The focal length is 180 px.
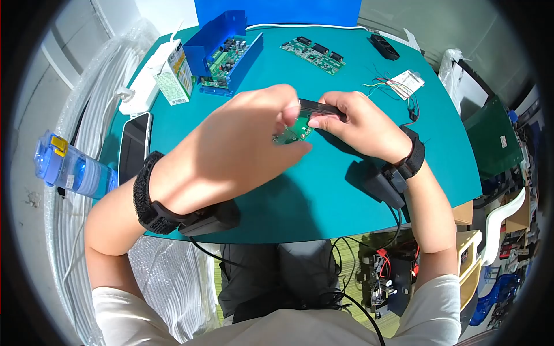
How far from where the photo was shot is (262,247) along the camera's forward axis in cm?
45.6

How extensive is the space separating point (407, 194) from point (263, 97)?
238 millimetres

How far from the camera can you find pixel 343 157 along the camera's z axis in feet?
0.851

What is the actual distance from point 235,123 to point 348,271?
42.94 inches

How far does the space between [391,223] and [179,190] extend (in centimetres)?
28.6

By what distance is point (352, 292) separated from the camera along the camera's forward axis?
2.849 ft

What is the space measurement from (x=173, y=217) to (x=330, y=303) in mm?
521

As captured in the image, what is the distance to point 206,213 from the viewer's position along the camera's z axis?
0.451 ft

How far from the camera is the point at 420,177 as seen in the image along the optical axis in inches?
7.26

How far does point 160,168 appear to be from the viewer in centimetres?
10.5

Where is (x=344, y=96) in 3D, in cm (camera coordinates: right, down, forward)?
(7.6, -9.1, 19.3)

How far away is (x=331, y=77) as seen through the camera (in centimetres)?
31.0

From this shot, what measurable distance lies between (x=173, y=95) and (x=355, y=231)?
370 millimetres

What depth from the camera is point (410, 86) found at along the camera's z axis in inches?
12.96

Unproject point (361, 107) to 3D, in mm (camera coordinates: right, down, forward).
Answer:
(93, -74, 183)

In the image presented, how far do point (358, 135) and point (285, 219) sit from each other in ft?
0.461

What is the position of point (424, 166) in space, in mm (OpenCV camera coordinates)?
(197, -6, 186)

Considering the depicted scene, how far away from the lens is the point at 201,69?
230 mm
